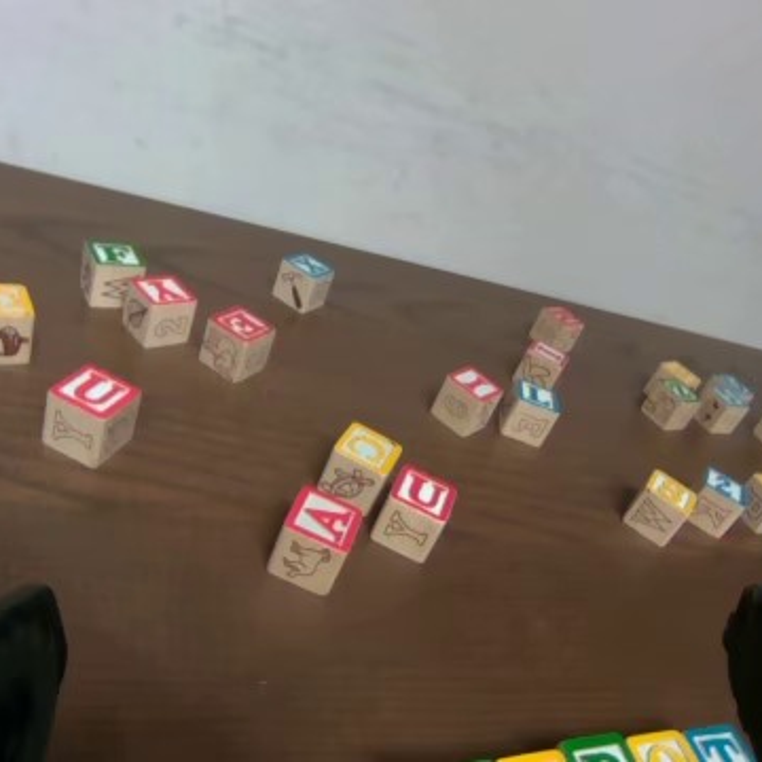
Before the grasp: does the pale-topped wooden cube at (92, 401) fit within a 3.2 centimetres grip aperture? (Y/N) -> N
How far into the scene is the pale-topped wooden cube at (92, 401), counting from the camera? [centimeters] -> 30.6 centimetres
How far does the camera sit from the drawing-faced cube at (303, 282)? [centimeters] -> 49.5 centimetres
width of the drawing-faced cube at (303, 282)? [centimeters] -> 3.8 centimetres
